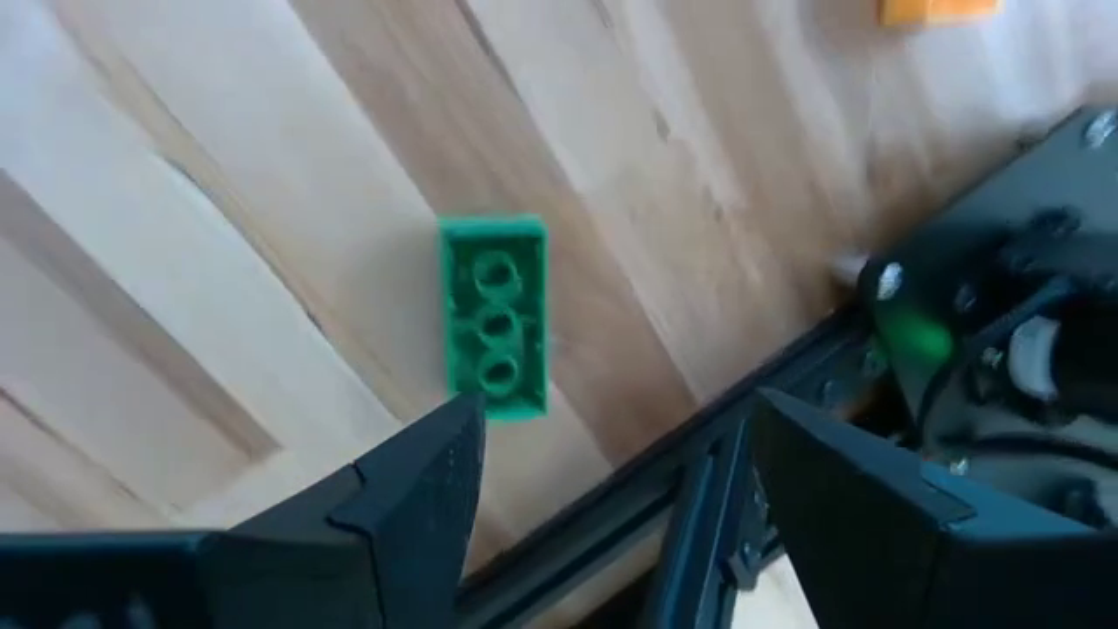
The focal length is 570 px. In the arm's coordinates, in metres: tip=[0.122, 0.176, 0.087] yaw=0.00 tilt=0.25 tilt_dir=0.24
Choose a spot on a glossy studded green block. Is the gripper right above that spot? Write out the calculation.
Glossy studded green block: at (495, 247)
Where the gripper would land: (541, 301)
Offset right in the picture ≈ -0.014 m
Offset up in the picture ≈ 0.018 m
Picture right, in the arm's axes = (cos(yaw), sin(yaw)) = (cos(0.00), sin(0.00)) = (1.000, 0.000)
Picture up, in the arm's axes = (-sin(yaw), cos(yaw)) = (0.000, 1.000)
Move = offset right × picture right + offset up × picture up = -0.014 × (1.000, 0.000) + 0.018 × (0.000, 1.000) = (-0.014, 0.018) m
Goal = tip + move = (0.122, 0.176) + (-0.014, 0.018) = (0.108, 0.194) m
Length of the move = √((-0.014)² + 0.018²) = 0.023 m
Lined up (within 0.02 m)? 0.023 ≥ 0.02, so no
